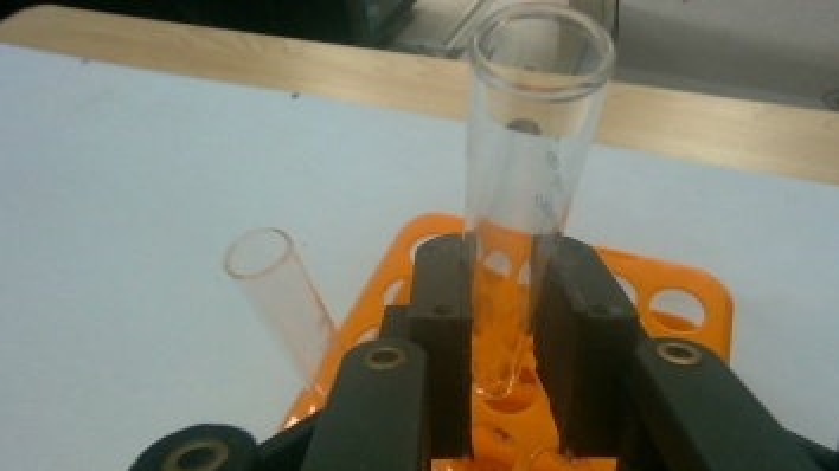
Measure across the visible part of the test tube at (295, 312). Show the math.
Actual size: about 1.4 cm
Endpoints: (268, 328), (320, 299)
Apparent size = sqrt((320 - 268)^2 + (328 - 299)^2) = 60 px
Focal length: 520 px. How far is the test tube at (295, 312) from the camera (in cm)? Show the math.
Depth = focal length * actual size / apparent size = 520 * 1.4 / 60 = 12.1 cm
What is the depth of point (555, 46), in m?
0.065
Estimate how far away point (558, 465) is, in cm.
14.6
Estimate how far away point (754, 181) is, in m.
0.278
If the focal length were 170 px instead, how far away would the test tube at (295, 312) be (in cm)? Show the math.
Depth = focal length * actual size / apparent size = 170 * 1.4 / 60 = 4.0 cm
